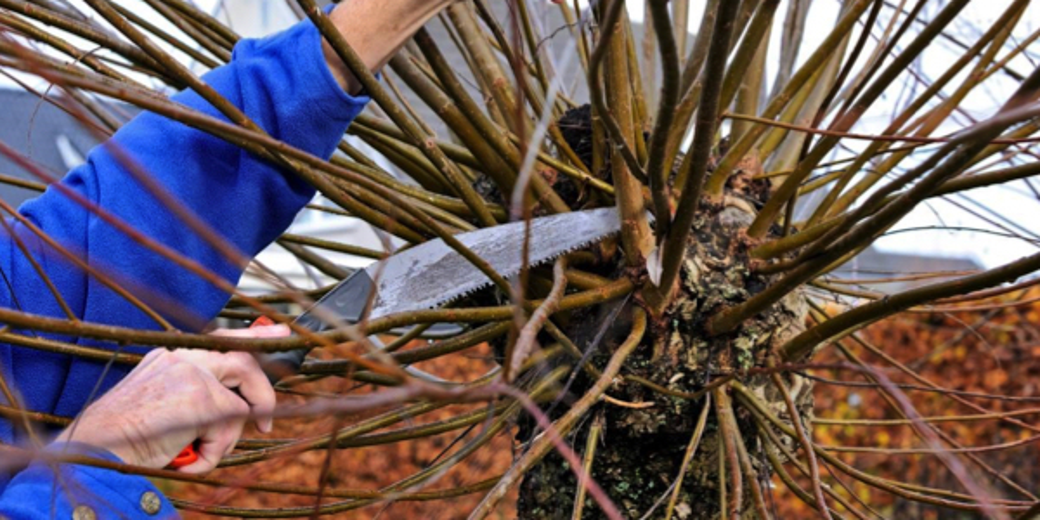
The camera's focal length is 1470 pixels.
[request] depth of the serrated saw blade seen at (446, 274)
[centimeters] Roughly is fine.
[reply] 105 cm, roughly.
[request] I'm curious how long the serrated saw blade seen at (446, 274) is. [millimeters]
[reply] That's around 270 mm.
